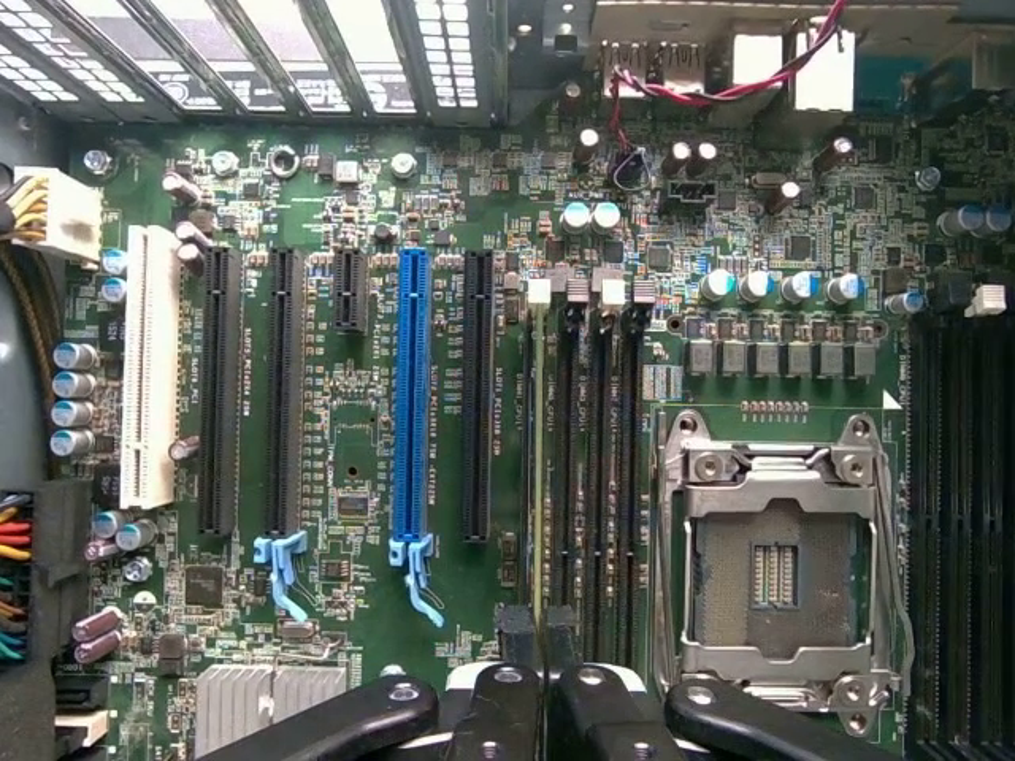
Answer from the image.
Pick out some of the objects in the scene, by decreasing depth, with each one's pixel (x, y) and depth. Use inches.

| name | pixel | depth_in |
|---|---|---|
| green computer motherboard | [578, 324] | 7.7 |
| silver heatsink | [233, 703] | 7.5 |
| white power connector | [73, 225] | 7.5 |

